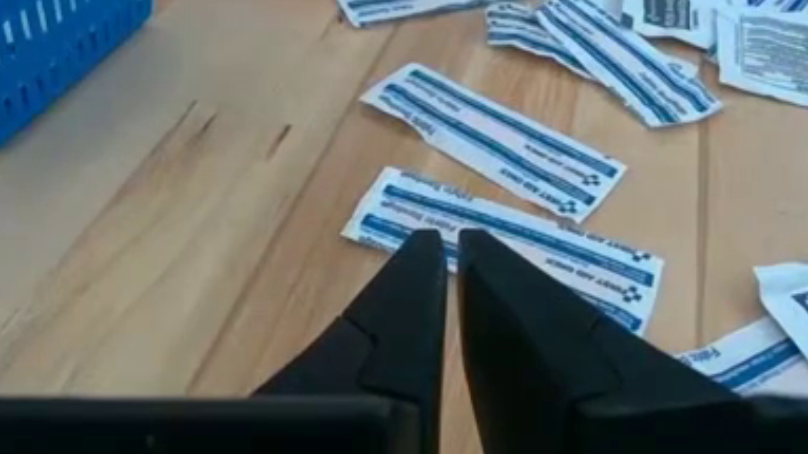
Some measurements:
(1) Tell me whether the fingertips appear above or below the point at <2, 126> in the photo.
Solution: below
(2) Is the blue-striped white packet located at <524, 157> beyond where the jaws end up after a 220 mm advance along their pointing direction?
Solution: nope
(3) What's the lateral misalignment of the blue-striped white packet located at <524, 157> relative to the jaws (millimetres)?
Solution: 34 mm right
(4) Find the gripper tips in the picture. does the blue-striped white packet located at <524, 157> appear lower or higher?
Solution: higher
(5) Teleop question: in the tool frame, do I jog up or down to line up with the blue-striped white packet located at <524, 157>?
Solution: down
